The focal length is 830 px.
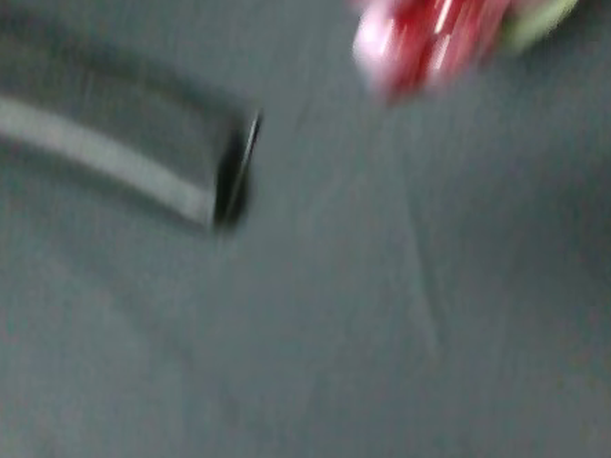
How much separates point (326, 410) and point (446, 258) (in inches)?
3.92

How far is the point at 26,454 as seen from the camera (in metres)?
0.42

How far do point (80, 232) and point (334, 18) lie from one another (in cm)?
17.4

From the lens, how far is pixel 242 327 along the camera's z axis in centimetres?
43.1

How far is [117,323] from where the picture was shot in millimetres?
428

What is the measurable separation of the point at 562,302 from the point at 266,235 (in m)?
0.16

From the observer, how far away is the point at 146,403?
16.79 inches

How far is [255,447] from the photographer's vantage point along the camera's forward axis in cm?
42.8

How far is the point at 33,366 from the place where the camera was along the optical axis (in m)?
0.42

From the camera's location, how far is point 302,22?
1.456 feet

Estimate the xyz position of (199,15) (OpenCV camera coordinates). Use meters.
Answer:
(-0.056, -0.113, 0.441)

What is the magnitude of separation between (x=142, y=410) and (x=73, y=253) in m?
0.09

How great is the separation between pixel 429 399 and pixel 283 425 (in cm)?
7.6

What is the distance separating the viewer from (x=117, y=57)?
435mm

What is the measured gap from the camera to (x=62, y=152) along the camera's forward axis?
42.0 centimetres

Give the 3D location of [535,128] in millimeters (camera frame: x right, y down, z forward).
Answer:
(122, -53, 445)

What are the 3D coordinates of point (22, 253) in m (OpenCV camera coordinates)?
(-0.144, 0.012, 0.428)

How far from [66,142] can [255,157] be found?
3.74 inches
